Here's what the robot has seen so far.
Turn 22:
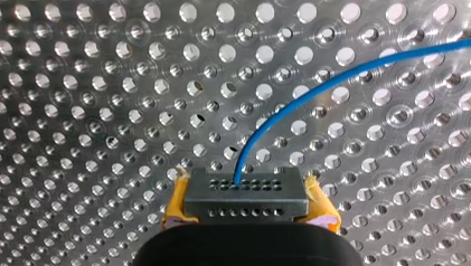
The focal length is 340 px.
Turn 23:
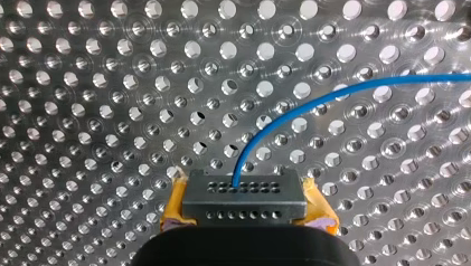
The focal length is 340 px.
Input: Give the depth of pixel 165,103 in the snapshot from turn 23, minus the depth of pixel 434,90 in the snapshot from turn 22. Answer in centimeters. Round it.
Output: 4
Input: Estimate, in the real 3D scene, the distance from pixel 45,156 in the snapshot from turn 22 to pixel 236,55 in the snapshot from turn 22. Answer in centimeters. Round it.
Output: 16
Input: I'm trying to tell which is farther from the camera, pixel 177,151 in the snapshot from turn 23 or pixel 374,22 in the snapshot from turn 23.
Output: pixel 177,151 in the snapshot from turn 23
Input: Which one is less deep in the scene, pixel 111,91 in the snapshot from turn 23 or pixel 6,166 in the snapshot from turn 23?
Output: pixel 111,91 in the snapshot from turn 23
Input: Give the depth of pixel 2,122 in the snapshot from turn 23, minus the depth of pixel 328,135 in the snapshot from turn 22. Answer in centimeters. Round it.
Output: 5
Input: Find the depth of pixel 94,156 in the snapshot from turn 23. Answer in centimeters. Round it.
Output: 23
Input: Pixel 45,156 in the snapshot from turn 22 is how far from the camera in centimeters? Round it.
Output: 24
